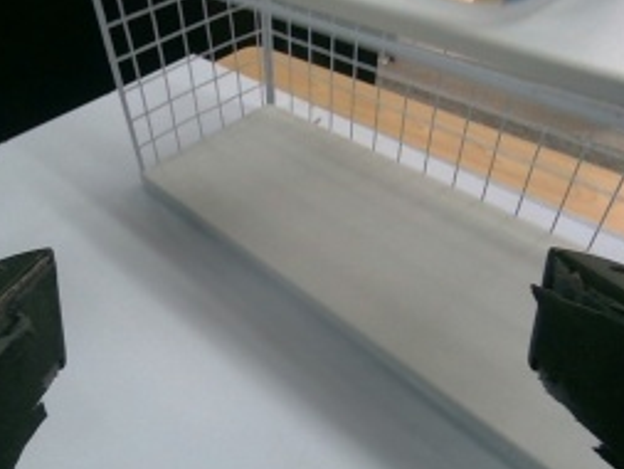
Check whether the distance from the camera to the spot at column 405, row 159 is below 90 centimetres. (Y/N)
Y

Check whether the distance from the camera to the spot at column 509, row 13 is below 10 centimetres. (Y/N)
N

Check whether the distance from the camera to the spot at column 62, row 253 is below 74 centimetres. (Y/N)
Y

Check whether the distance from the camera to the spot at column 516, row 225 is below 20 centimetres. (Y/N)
N

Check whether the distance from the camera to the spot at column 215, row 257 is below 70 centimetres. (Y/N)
Y

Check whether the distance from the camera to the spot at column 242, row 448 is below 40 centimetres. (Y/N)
Y

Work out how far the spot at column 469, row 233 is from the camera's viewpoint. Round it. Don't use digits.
Thirty-nine centimetres

